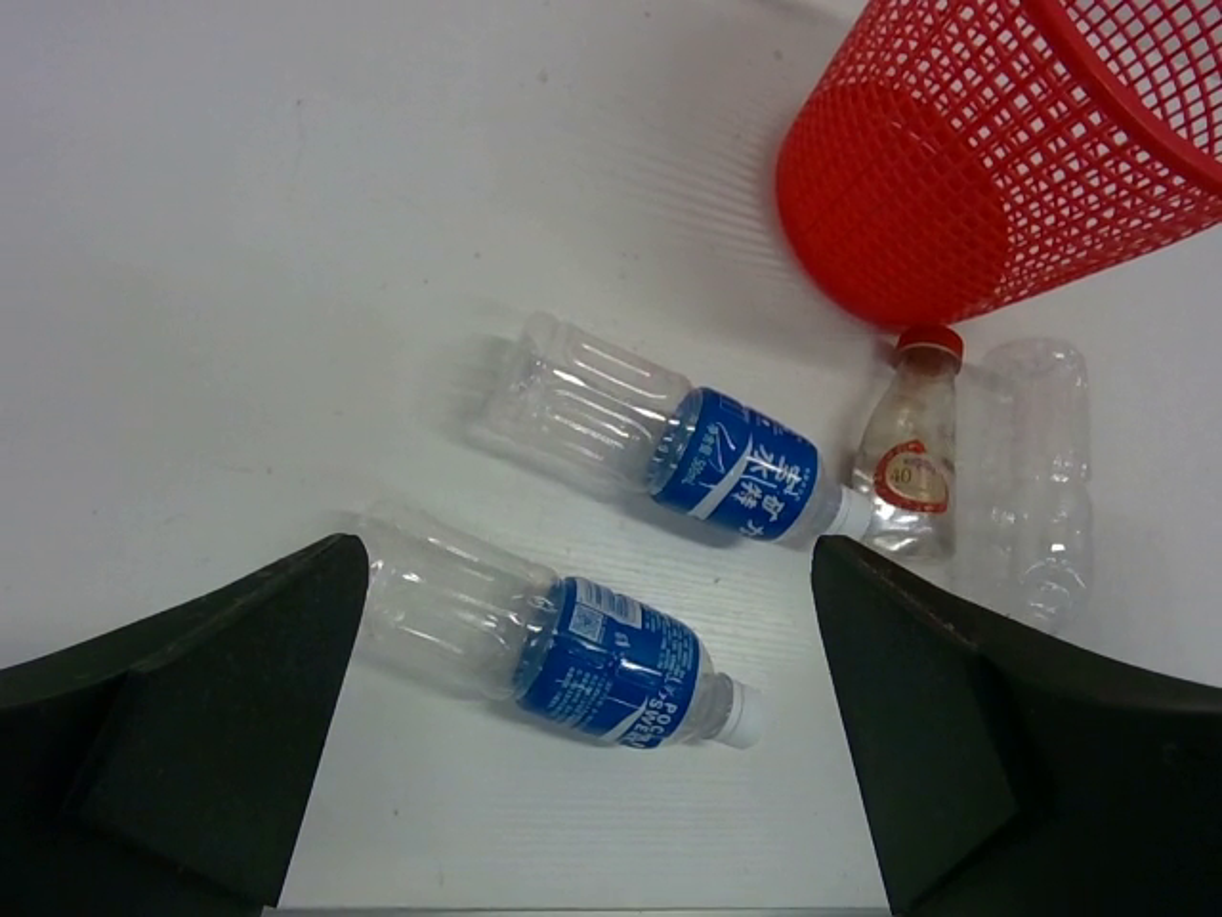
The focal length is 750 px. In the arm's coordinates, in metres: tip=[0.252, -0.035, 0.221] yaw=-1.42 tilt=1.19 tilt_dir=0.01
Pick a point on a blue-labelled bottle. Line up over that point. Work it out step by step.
Blue-labelled bottle: pixel (464, 616)
Spot straight below the gripper: (453, 631)
Error right in the image ≈ 0.005 m
Error up in the image ≈ 0.006 m
Image right, in the arm's axes = (cos(yaw), sin(yaw)) = (cos(-1.42), sin(-1.42)) = (0.150, -0.989)
Image up, in the arm's axes = (-sin(yaw), cos(yaw)) = (0.989, 0.150)
Move = error right · image right + error up · image up = 0.005 · (0.150, -0.989) + 0.006 · (0.989, 0.150) = (0.007, -0.004) m
Goal = tip + move = (0.252, -0.035) + (0.007, -0.004) = (0.259, -0.039) m
Distance to move = √(0.007² + (-0.004)²) = 0.008 m
Lined up to begin with (within 0.02 m)? 0.008 < 0.02, so yes
